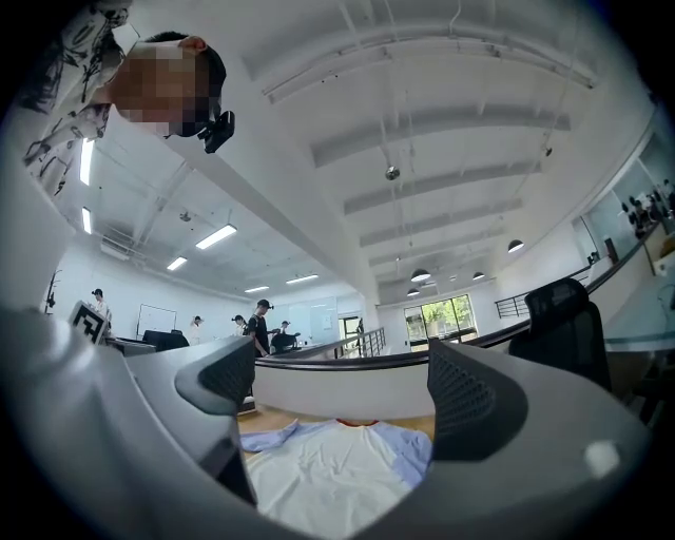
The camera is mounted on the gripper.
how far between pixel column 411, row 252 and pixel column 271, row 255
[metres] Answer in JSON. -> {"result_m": 4.77}
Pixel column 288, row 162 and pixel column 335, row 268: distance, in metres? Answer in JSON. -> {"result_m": 1.72}
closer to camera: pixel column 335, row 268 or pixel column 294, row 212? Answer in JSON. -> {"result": "pixel column 294, row 212"}
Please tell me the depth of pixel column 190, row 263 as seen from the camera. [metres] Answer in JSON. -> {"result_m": 4.29}
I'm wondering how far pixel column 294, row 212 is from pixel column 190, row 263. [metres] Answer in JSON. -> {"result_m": 5.32}
